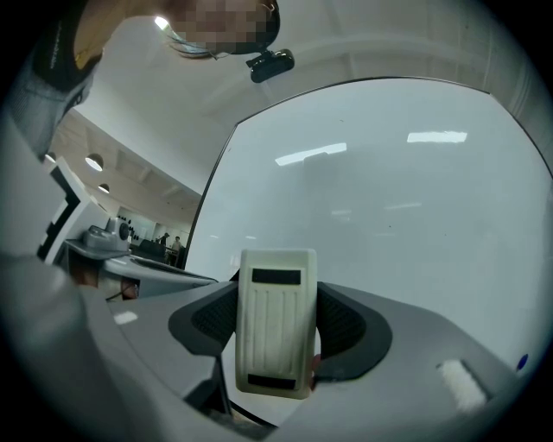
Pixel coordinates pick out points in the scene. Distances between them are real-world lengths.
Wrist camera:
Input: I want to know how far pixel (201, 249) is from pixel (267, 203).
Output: The distance is about 8.9 inches.
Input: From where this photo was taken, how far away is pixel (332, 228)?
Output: Roughly 7.3 inches.
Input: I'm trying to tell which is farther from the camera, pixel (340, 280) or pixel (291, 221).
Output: Pixel (291, 221) is further away.
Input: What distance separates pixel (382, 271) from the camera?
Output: Estimated at 5.2 inches.
